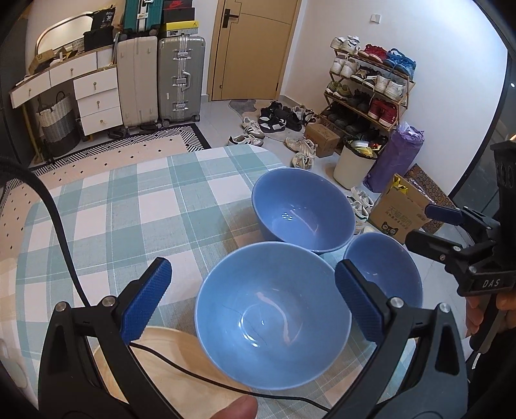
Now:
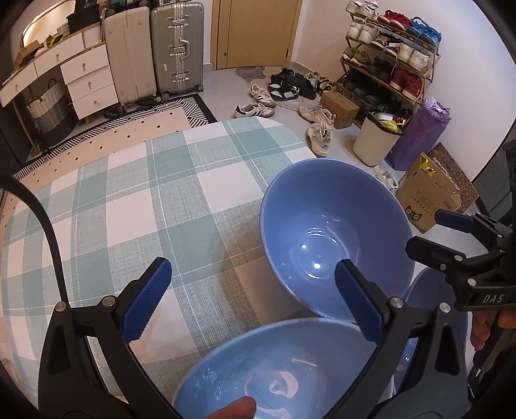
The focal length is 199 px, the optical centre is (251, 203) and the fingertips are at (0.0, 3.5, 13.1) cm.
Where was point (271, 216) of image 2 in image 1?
[260, 204]
